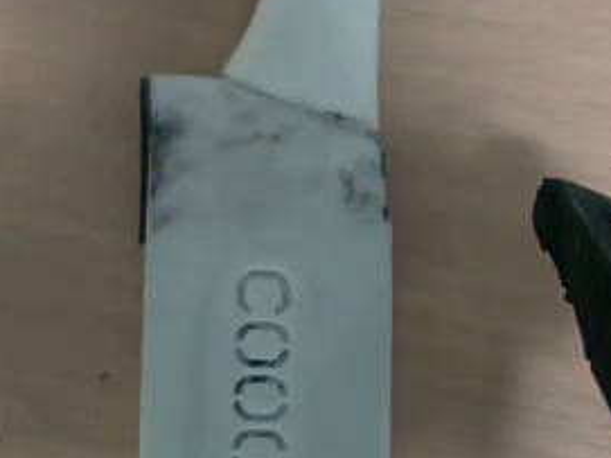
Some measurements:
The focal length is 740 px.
* **foreground pick, the spot at pixel (x=213, y=138) vs the spot at pixel (x=397, y=197):** The spot at pixel (x=213, y=138).
* **sensor-to-spot at pixel (x=415, y=285) distance:** 5.6 inches.
* **the spot at pixel (x=154, y=156) distance from lens:** 4.6 inches.
* **proximity winner the spot at pixel (x=443, y=50) vs the spot at pixel (x=298, y=156):** The spot at pixel (x=298, y=156).
* **the spot at pixel (x=456, y=53) range from camera:** 5.8 inches.
